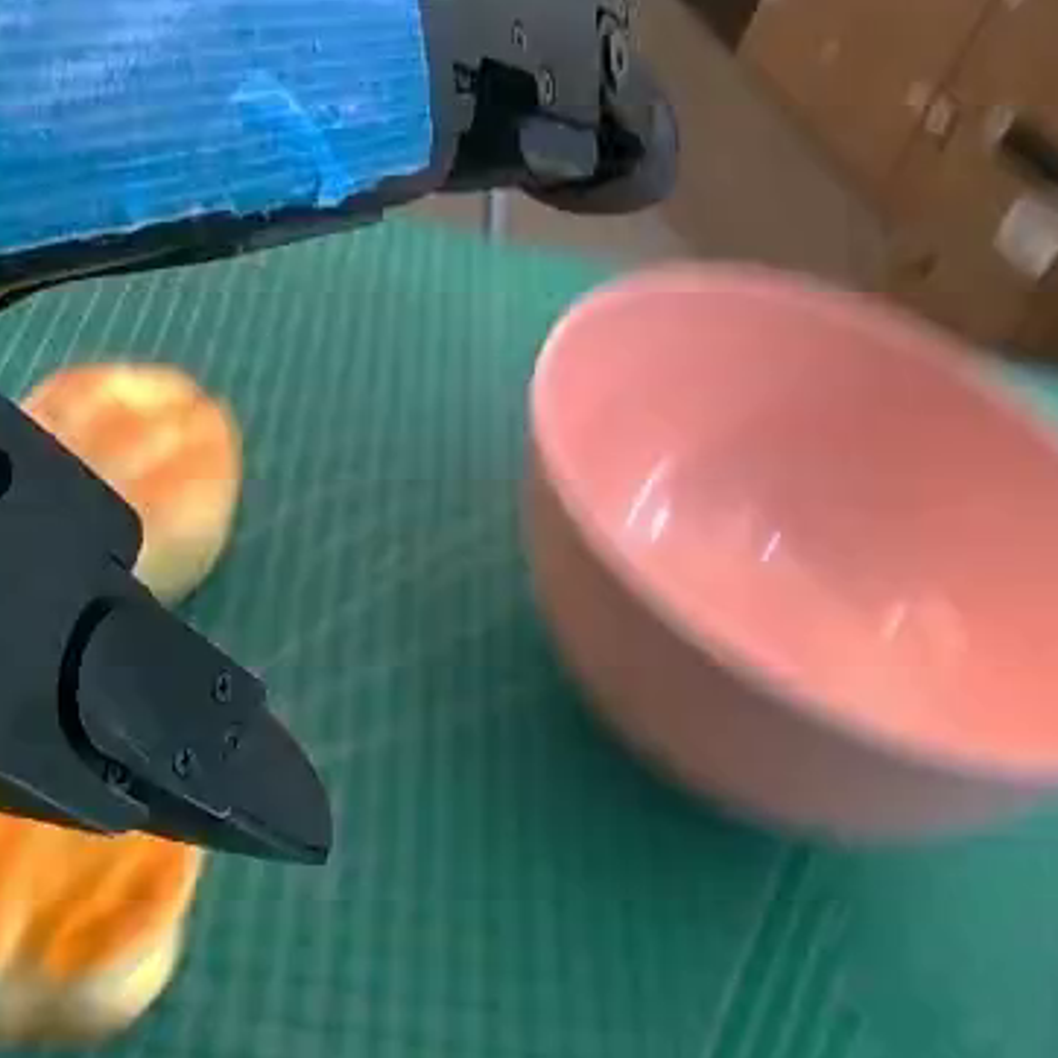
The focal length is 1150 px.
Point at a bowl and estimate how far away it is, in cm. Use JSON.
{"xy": [840, 588], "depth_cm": 38.7}
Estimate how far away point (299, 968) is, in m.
0.268
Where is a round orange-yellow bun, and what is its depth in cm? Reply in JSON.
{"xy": [144, 428], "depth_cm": 32.6}
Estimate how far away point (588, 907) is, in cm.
30.0
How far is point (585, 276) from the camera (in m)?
0.536
